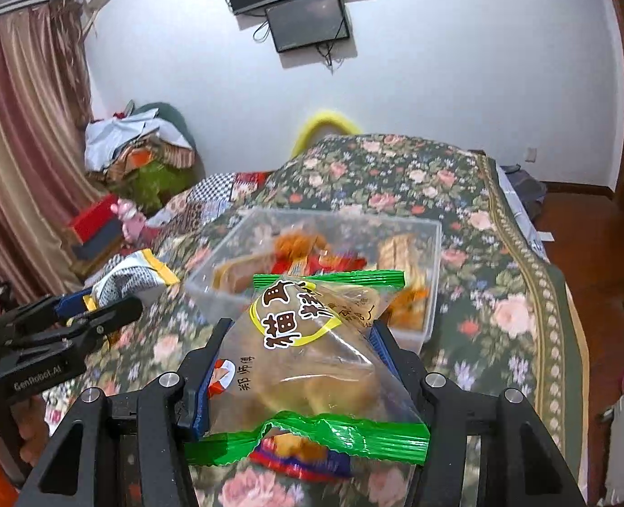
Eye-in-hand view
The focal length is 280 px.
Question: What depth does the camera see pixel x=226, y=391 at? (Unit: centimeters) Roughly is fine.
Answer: 8 cm.

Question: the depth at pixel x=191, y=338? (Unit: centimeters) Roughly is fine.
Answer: 33 cm.

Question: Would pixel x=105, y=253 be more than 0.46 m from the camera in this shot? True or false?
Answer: True.

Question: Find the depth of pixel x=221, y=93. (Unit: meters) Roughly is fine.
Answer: 1.43 m.

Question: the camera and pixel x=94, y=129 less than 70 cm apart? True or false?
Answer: False.

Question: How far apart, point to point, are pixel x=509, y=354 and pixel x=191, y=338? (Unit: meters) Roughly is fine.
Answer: 0.37 m.

